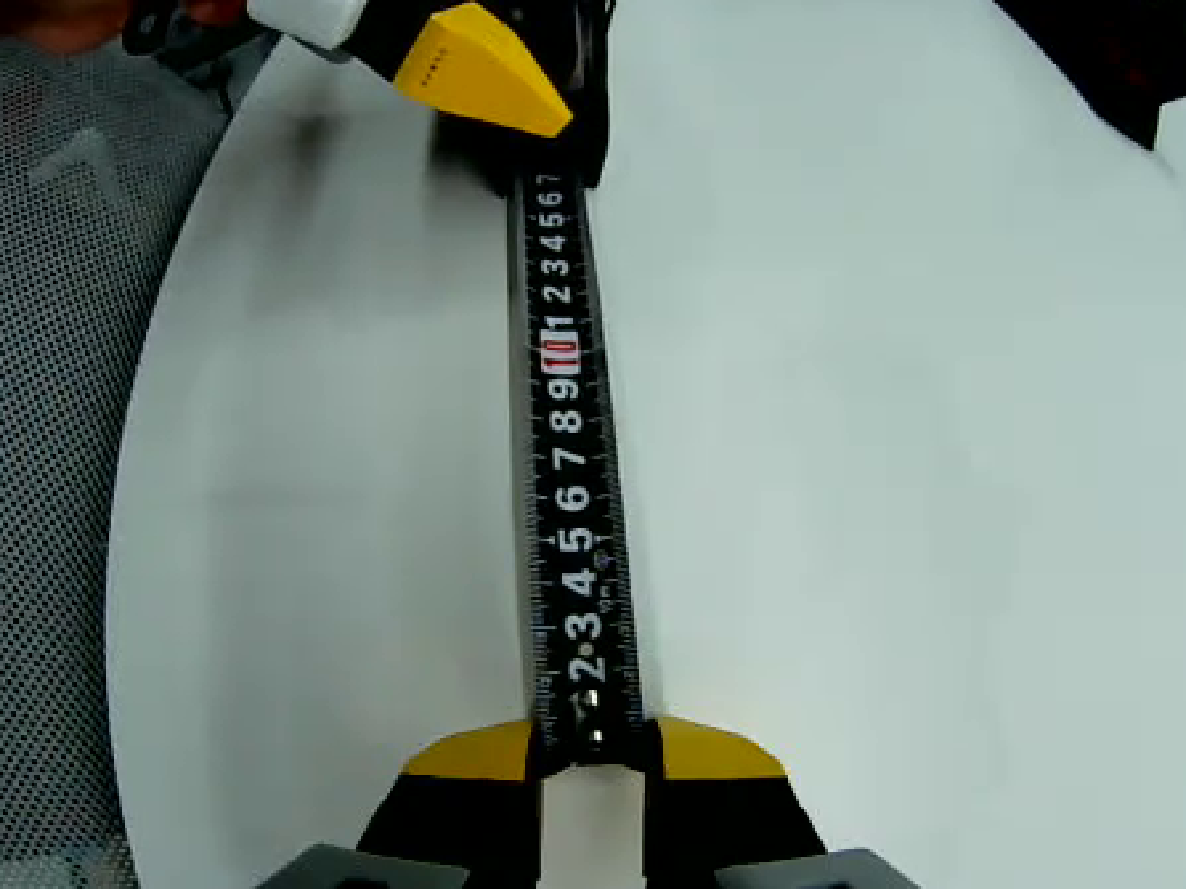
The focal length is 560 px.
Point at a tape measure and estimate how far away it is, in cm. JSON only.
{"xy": [585, 675], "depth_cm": 11.0}
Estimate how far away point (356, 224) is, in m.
0.183
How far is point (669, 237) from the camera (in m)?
0.174
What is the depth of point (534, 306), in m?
0.144
